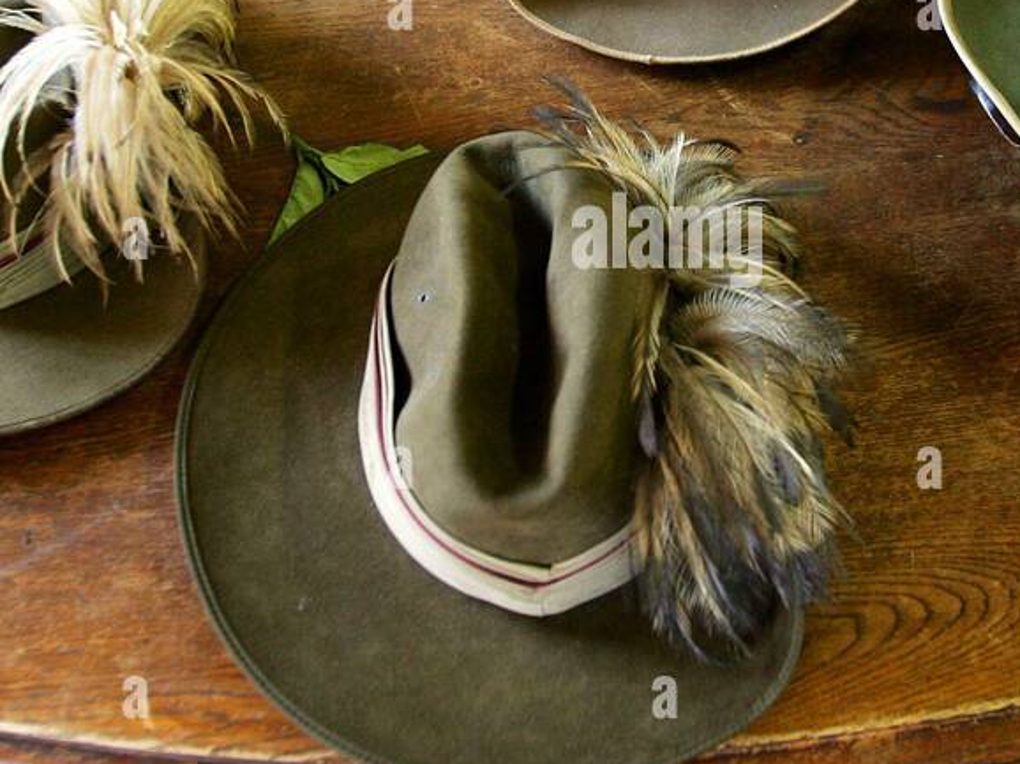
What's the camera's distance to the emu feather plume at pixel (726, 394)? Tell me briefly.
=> 696 mm.
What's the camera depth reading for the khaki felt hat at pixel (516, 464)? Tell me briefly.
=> Somewhere near 696 mm.
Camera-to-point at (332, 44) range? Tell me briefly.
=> It's 959 mm away.
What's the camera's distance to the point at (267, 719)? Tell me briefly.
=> It's roughly 739 mm from the lens.
